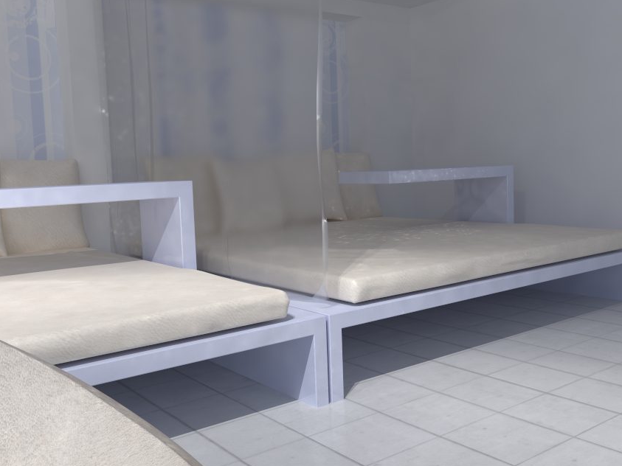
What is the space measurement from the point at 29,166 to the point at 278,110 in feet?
5.85

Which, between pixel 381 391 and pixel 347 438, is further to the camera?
pixel 381 391

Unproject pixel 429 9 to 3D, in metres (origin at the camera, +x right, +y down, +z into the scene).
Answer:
(0.90, -1.71, 5.00)

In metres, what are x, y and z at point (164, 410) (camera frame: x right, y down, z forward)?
(-0.49, 0.59, 2.18)

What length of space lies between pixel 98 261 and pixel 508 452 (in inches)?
75.7

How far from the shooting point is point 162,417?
2.11 meters

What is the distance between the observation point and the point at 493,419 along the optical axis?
2027 mm

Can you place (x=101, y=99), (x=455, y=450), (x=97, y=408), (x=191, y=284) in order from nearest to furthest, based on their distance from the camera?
(x=97, y=408), (x=455, y=450), (x=191, y=284), (x=101, y=99)

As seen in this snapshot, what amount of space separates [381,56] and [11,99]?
2685 mm

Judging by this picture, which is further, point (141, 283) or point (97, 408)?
point (141, 283)

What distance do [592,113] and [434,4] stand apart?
156 cm

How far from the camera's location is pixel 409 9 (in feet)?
16.9

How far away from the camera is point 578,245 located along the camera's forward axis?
122 inches

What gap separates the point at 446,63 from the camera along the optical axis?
491 cm

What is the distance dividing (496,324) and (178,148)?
1.71 m

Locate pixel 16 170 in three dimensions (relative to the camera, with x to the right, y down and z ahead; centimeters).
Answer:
(-153, -32, 335)

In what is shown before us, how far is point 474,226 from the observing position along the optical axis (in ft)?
12.7

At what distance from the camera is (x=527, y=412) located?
6.80 feet

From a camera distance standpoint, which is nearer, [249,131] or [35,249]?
[249,131]

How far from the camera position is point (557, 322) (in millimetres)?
3177

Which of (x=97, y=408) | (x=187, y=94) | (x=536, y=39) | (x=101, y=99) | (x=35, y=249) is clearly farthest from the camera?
(x=536, y=39)

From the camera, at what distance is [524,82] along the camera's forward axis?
4.41 m

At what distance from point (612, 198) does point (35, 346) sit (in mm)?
3520
